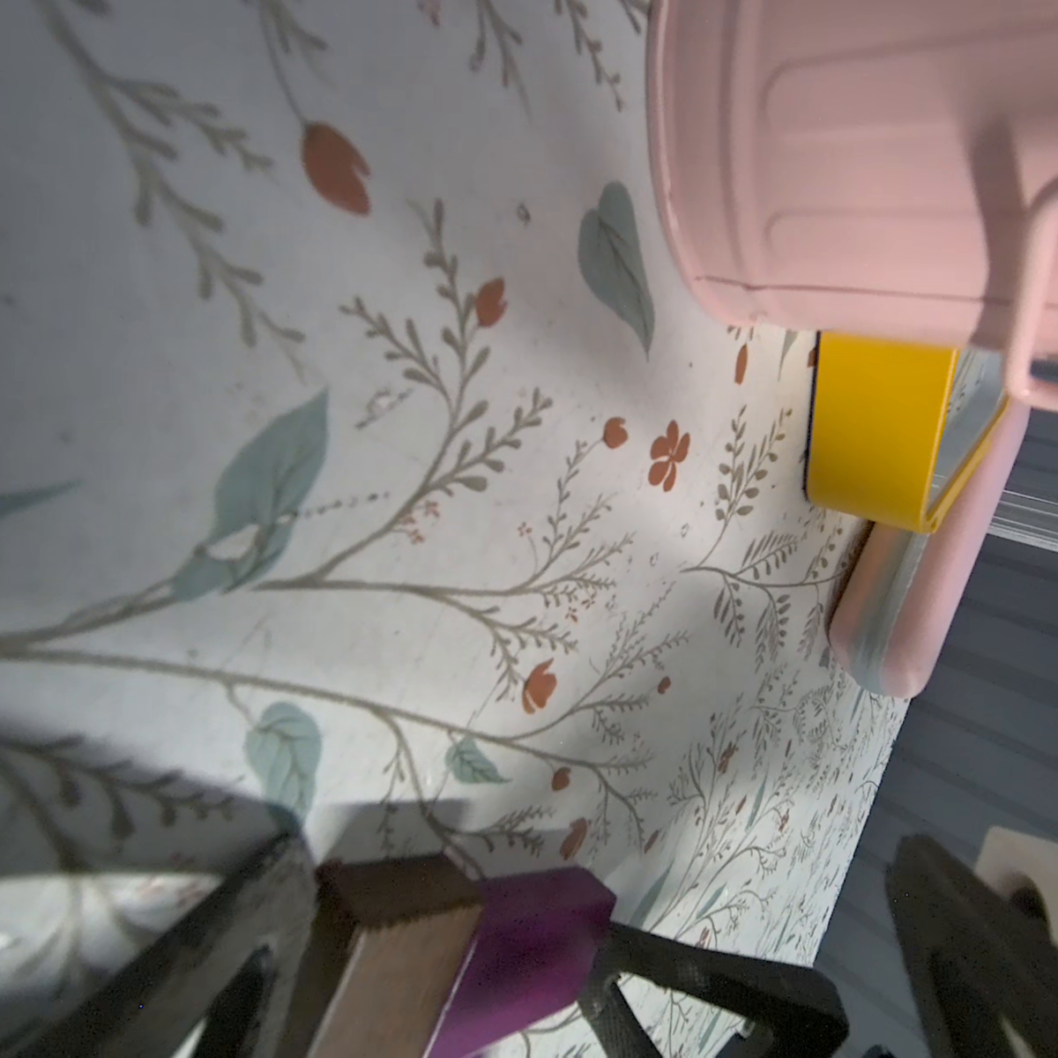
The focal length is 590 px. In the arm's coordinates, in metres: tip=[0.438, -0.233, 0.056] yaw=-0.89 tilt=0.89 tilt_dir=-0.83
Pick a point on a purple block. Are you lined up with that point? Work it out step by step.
Purple block: pixel (547, 912)
Going straight down, the gripper lands at: (451, 750)
Offset right in the image ≈ 0.010 m
Offset up in the image ≈ -0.046 m
Image right, in the arm's axes = (cos(yaw), sin(yaw)) = (cos(-0.89), sin(-0.89)) = (0.629, -0.777)
Image up, in the arm's axes = (-sin(yaw), cos(yaw)) = (0.777, 0.629)
Move = offset right × image right + offset up × image up = 0.010 × (0.629, -0.777) + (-0.046) × (0.777, 0.629) = (-0.029, -0.037) m
Goal = tip + move = (0.438, -0.233) + (-0.029, -0.037) = (0.409, -0.270) m
Length of the move = √((-0.029)² + (-0.037)²) = 0.047 m
Lined up (within 0.02 m)? 0.047 ≥ 0.02, so no
